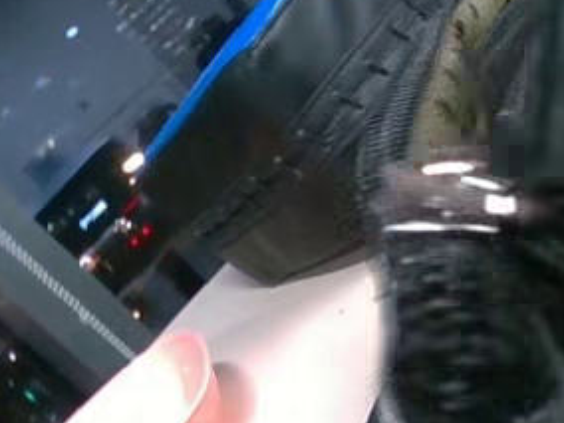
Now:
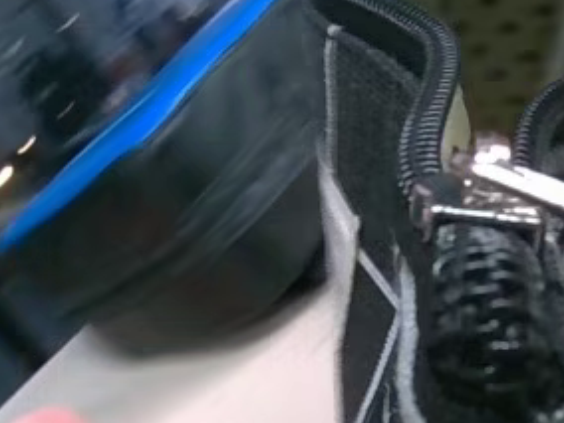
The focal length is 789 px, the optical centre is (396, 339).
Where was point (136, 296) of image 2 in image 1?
[262, 214]
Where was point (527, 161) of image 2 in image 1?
on the gripper
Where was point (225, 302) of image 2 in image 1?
[345, 212]
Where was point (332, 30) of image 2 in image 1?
moved
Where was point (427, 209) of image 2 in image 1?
on the gripper
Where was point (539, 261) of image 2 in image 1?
on the gripper
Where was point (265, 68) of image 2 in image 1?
out of view
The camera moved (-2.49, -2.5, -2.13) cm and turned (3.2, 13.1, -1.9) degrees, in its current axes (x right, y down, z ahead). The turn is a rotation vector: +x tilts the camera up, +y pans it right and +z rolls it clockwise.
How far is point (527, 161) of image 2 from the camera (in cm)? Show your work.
In image 1: it moves with the camera, so can't triangulate
Estimated depth ≈ 7.6 cm
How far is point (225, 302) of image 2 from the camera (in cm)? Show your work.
In image 1: (345, 212)
Lens distortion: small
Without the rotation = (345, 212) rotated by (-3.2, -13.1, 1.9) degrees = (163, 248)
Shift in x = 163 - 225 = -62 px
Pixels from centre = 163 - 396 = -233 px
Depth = (focal length · move right - pixels from centre · move ahead) / shift = (789 · (-2.49) - (-233) · (-2.13)) / (-62) = (-1964.61 - 496.29) / (-62) = -2460.9 / (-62) = 39.7 cm
